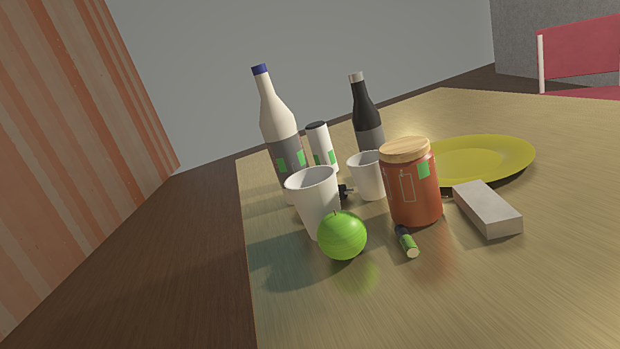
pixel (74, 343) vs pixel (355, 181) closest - pixel (355, 181)
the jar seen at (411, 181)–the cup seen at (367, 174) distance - 13.7 centimeters
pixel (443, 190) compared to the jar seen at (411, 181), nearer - the jar seen at (411, 181)
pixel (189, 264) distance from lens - 240.2 centimeters
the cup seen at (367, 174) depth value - 62.6 centimeters
